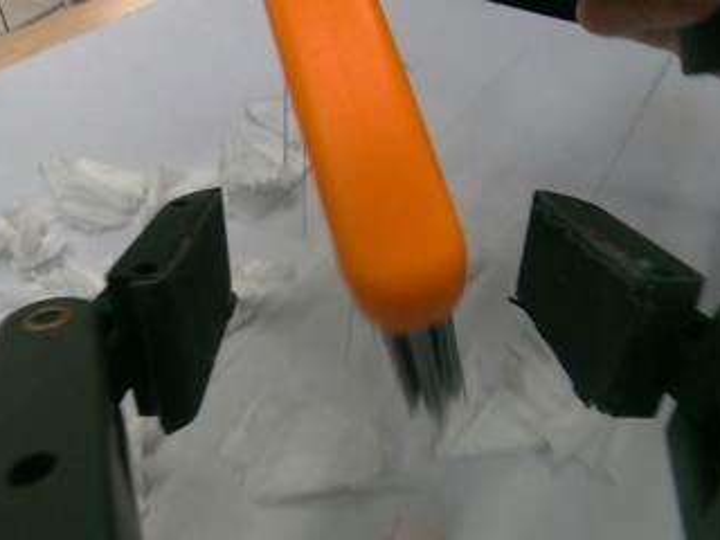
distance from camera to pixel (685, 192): 27.0 centimetres
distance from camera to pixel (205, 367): 9.3 centimetres
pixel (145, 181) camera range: 25.9 centimetres
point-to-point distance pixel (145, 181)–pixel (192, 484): 16.4 centimetres
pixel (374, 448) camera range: 17.4 centimetres
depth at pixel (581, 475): 17.2 centimetres
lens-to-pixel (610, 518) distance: 16.3 centimetres
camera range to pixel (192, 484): 16.6 centimetres
